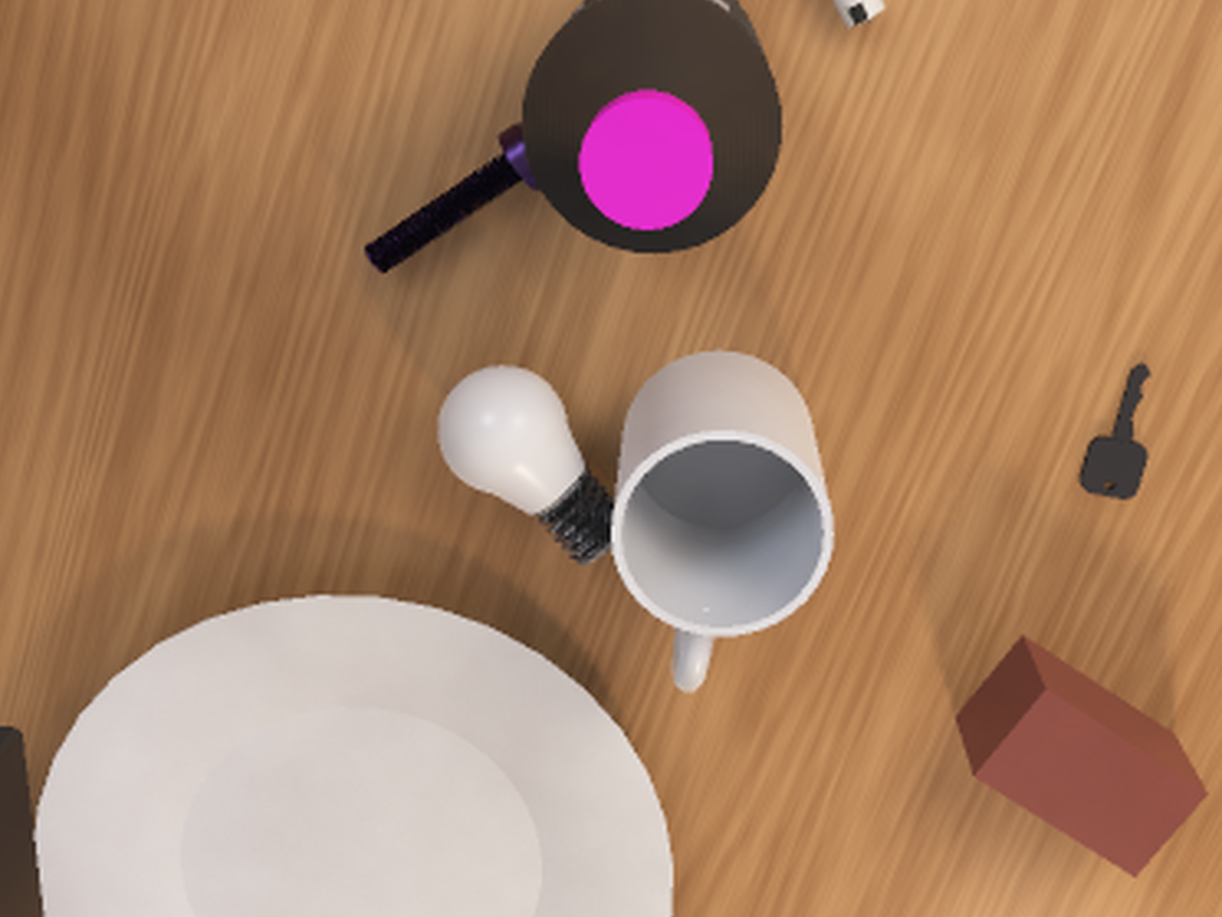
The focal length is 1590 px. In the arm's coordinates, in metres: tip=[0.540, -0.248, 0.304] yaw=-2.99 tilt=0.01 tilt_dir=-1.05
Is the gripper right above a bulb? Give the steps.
Bulb: pixel (527, 455)
Where the gripper would land: (684, 183)
Error right in the picture ≈ -0.050 m
Error up in the picture ≈ -0.120 m
Picture right, in the arm's axes = (cos(yaw), sin(yaw)) = (cos(-2.99), sin(-2.99)) = (-0.989, -0.151)
Picture up, in the arm's axes = (-sin(yaw), cos(yaw)) = (0.151, -0.989)
Move = error right × picture right + error up × picture up = -0.050 × (-0.989, -0.151) + (-0.120) × (0.151, -0.989) = (0.031, 0.126) m
Target = tip + move = (0.540, -0.248) + (0.031, 0.126) = (0.571, -0.122) m
Distance to move = √(0.031² + 0.126²) = 0.130 m
Lined up (within 0.02 m)? 0.130 ≥ 0.02, so no
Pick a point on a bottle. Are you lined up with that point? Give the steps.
Bottle: pixel (652, 133)
Where the gripper would land: (684, 183)
Error right in the picture ≈ -0.007 m
Error up in the picture ≈ 0.011 m
Picture right, in the arm's axes = (cos(yaw), sin(yaw)) = (cos(-2.99), sin(-2.99)) = (-0.989, -0.151)
Picture up, in the arm's axes = (-sin(yaw), cos(yaw)) = (0.151, -0.989)
Move = error right × picture right + error up × picture up = -0.007 × (-0.989, -0.151) + 0.011 × (0.151, -0.989) = (0.009, -0.010) m
Target = tip + move = (0.540, -0.248) + (0.009, -0.010) = (0.549, -0.258) m
Distance to move = √(0.009² + (-0.010)²) = 0.013 m
Lined up (within 0.02 m)? 0.013 < 0.02, so yes
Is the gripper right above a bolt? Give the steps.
Bolt: pixel (454, 205)
Where the gripper would land: (684, 183)
Error right in the picture ≈ -0.076 m
Error up in the picture ≈ -0.042 m
Picture right, in the arm's axes = (cos(yaw), sin(yaw)) = (cos(-2.99), sin(-2.99)) = (-0.989, -0.151)
Picture up, in the arm's axes = (-sin(yaw), cos(yaw)) = (0.151, -0.989)
Move = error right × picture right + error up × picture up = -0.076 × (-0.989, -0.151) + (-0.042) × (0.151, -0.989) = (0.069, 0.053) m
Target = tip + move = (0.540, -0.248) + (0.069, 0.053) = (0.609, -0.195) m
Distance to move = √(0.069² + 0.053²) = 0.087 m
Lined up (within 0.02 m)? 0.087 ≥ 0.02, so no
